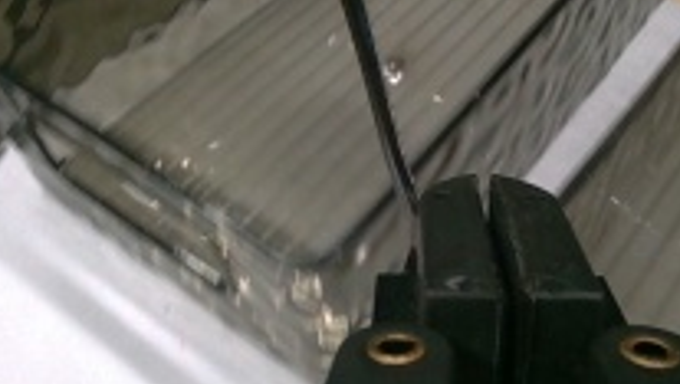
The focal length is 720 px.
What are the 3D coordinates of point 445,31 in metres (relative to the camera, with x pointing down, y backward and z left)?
(-0.072, -0.313, -0.047)

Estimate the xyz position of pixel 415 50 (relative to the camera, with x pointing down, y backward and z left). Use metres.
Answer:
(-0.061, -0.307, -0.034)

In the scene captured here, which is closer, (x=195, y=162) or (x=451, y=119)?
(x=451, y=119)

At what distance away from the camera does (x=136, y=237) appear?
22.9cm

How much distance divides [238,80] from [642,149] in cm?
16.6

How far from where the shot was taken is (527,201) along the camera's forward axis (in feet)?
0.311

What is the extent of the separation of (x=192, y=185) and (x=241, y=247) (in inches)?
4.35

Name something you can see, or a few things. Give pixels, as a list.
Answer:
- utensil (356,18)

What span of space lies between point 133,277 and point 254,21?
5.35 inches

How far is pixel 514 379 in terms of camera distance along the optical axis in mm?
78

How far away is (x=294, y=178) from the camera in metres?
0.270

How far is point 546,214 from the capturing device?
0.091m

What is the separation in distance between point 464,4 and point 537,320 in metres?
0.273

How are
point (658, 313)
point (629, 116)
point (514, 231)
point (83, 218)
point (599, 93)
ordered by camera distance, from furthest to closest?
1. point (599, 93)
2. point (83, 218)
3. point (658, 313)
4. point (629, 116)
5. point (514, 231)

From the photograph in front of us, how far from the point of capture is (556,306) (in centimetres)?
7.3

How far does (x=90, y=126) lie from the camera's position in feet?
0.620

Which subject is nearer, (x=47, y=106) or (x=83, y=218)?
(x=47, y=106)

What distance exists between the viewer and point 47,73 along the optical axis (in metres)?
0.281
